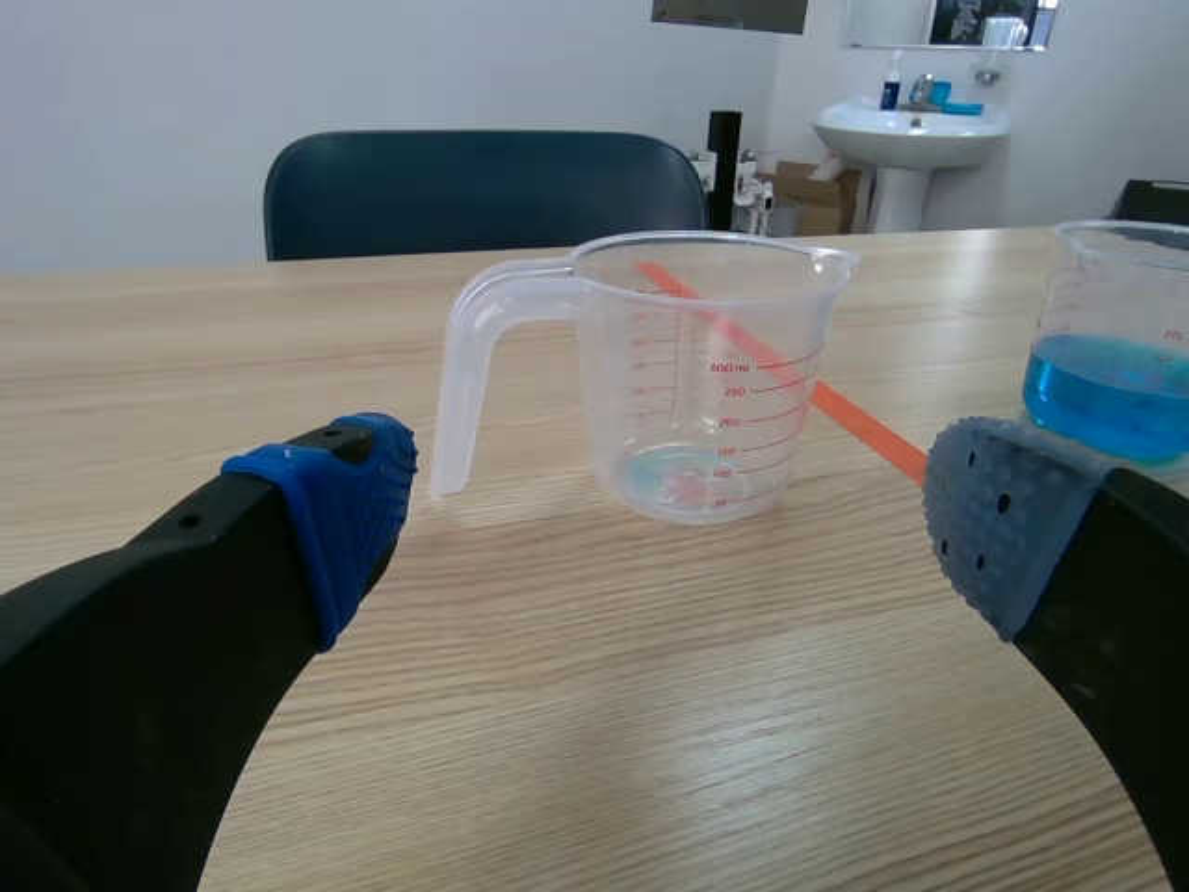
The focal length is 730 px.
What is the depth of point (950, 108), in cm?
232.5
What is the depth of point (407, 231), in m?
0.706
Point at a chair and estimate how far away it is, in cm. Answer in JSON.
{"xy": [483, 184], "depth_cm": 73.7}
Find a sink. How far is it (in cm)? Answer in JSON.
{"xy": [911, 132], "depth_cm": 213.2}
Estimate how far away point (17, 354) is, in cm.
38.6
